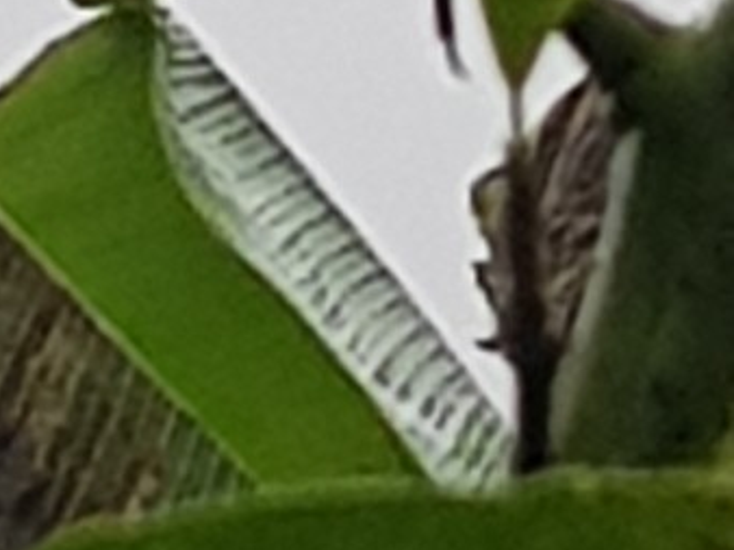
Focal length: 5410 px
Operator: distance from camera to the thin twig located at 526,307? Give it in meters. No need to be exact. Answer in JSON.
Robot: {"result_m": 2.1}
